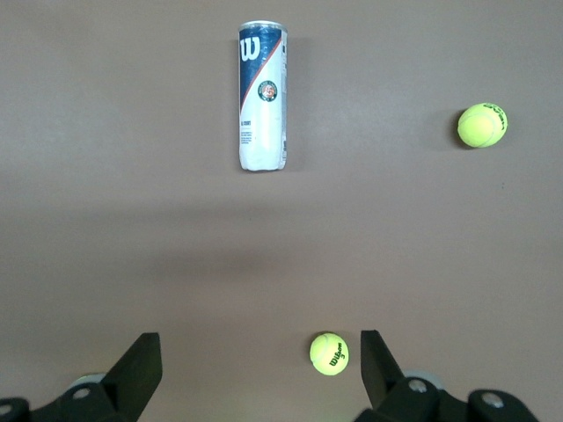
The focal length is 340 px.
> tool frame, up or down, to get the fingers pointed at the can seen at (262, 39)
up
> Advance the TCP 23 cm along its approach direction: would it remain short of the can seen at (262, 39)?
yep
